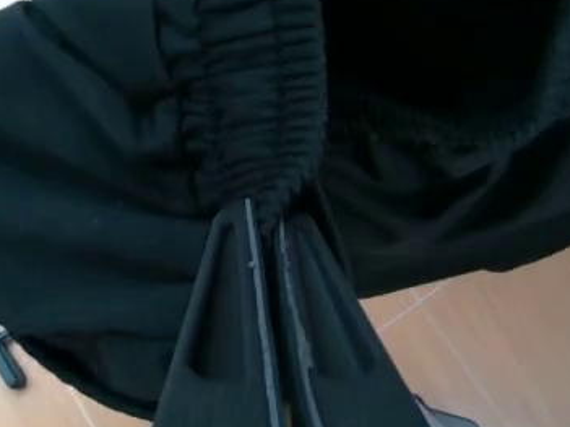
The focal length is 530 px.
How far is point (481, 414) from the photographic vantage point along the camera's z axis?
1311 mm

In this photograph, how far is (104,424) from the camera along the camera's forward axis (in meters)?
1.147

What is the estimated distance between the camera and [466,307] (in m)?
1.372

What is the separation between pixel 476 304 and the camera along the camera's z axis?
54.20 inches

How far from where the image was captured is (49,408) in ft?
3.737

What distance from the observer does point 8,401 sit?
112.8cm

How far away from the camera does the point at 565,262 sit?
1.444 m

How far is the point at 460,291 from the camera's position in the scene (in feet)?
4.526

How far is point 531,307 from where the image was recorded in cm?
139.4
